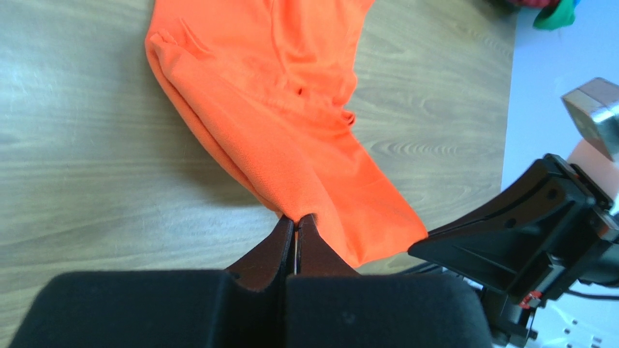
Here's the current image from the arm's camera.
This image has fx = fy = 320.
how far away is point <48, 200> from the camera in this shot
202 millimeters.
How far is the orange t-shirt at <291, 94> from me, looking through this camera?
307 millimeters.
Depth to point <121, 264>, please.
233 millimeters.
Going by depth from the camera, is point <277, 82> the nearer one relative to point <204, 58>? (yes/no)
No.
